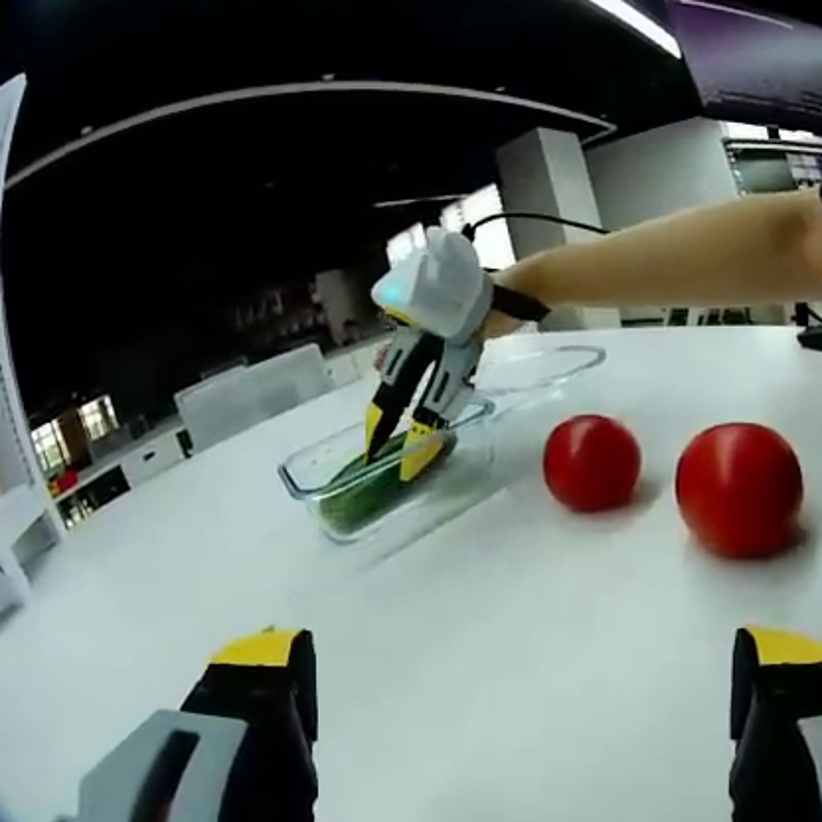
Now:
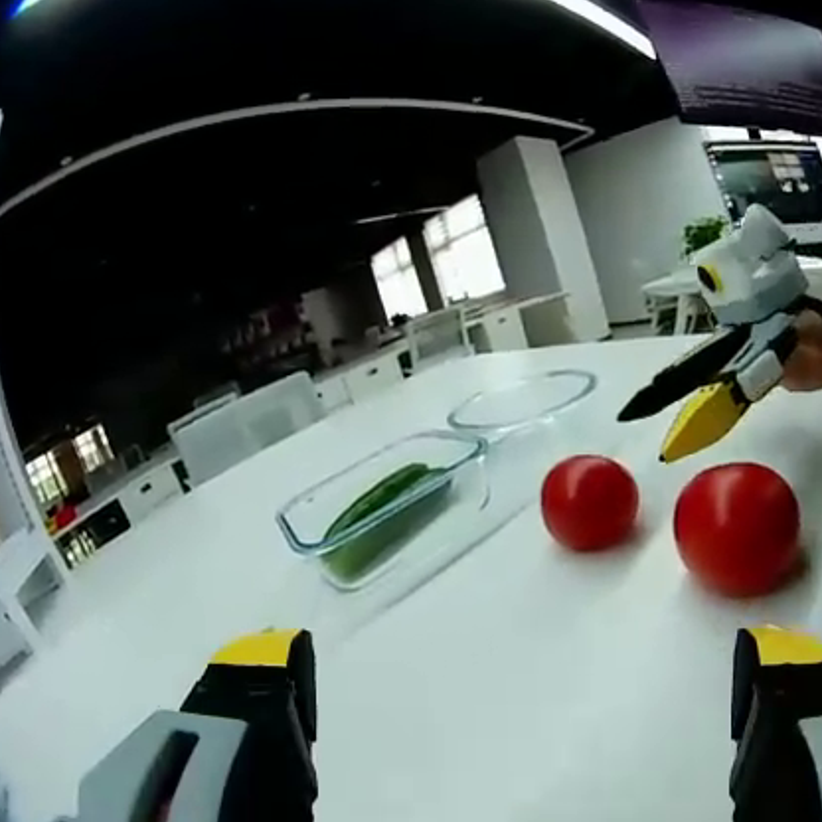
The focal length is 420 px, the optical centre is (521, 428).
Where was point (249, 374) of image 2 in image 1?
[260, 351]
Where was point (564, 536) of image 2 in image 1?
[566, 496]
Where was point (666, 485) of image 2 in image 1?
[669, 449]
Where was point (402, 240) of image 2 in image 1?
[418, 225]
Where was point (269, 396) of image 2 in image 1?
[278, 367]
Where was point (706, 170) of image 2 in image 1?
[725, 167]
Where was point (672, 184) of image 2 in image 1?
[692, 182]
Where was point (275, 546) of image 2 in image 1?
[275, 504]
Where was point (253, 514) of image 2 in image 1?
[255, 475]
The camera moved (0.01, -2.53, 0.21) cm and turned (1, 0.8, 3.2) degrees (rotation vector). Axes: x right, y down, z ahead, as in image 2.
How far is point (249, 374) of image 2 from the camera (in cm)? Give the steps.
In image 1: (260, 351)
Lens distortion: too large to triangulate
Depth by eye ≈ 325.4 cm
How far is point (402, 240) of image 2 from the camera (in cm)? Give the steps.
In image 1: (418, 225)
Lens distortion: too large to triangulate
Depth by eye ≈ 449.5 cm
